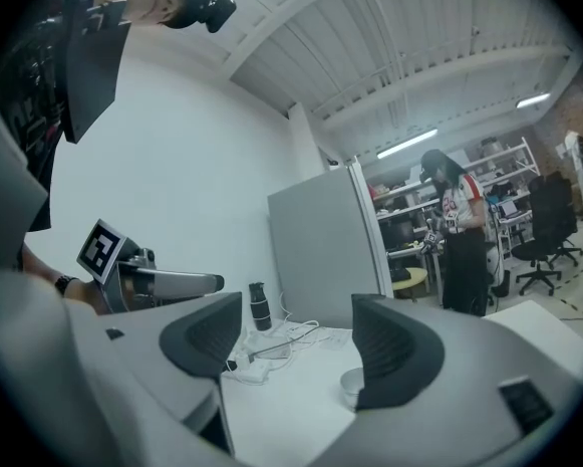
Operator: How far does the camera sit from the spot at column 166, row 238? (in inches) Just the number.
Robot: 21.5
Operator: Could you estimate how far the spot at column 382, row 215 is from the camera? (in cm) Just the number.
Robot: 273.0
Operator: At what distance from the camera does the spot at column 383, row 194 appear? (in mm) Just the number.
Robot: 2652
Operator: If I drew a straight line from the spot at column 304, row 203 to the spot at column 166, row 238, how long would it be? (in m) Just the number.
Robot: 0.670
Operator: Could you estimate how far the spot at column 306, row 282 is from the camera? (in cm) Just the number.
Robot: 77.6
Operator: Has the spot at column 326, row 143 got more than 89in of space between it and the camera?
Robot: no
